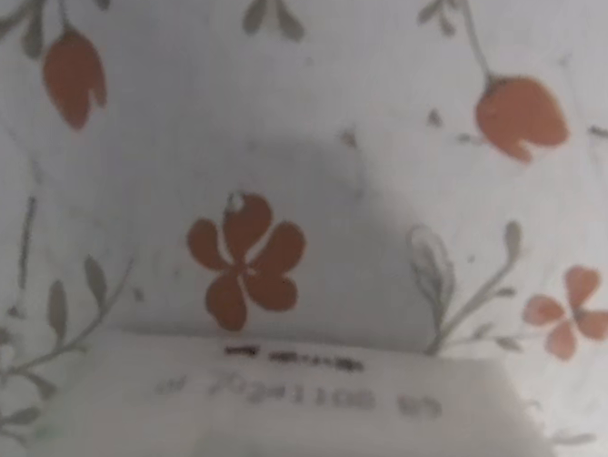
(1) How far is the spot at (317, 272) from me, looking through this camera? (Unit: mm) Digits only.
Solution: 84
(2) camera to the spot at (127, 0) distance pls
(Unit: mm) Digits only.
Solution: 78
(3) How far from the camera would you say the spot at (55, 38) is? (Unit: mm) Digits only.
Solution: 79
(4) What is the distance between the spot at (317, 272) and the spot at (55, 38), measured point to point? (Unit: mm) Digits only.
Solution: 44
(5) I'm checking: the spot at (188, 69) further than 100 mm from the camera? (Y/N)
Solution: N.
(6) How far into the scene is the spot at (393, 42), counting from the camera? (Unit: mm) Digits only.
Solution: 80
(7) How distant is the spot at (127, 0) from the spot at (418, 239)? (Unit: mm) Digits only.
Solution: 47
